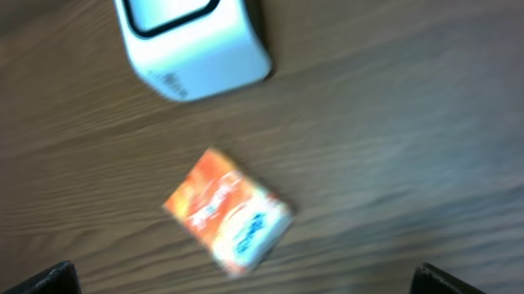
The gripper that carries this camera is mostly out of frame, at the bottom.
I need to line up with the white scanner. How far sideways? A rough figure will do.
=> 4 centimetres left
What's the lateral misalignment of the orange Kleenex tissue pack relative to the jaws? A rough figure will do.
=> 1 centimetre left
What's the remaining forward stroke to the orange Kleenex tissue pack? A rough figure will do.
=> 11 centimetres
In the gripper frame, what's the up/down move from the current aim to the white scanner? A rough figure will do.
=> 6 centimetres up
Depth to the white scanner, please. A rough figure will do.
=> 21 centimetres
